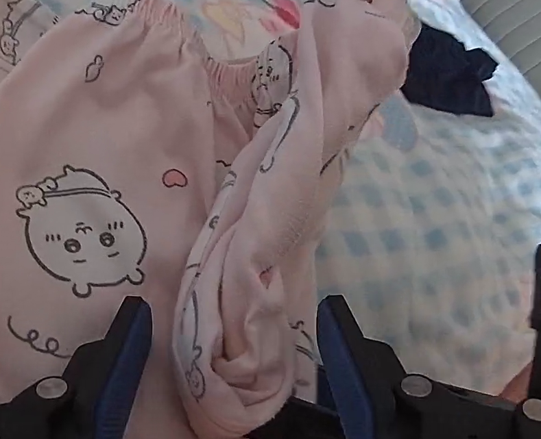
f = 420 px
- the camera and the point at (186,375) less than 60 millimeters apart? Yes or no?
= no
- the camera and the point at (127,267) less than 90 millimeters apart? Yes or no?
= no
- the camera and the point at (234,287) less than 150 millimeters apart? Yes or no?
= yes
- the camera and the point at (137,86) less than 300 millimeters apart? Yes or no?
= yes
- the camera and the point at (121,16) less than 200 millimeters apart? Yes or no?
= yes
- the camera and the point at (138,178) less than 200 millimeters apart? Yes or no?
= yes
